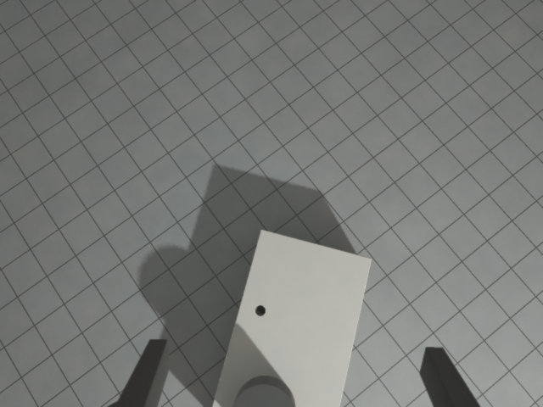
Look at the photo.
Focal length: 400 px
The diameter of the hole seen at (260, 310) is 8 mm.
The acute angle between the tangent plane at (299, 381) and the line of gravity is 90°.
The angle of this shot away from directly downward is 12°.
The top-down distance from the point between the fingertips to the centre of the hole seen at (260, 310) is 21 mm.
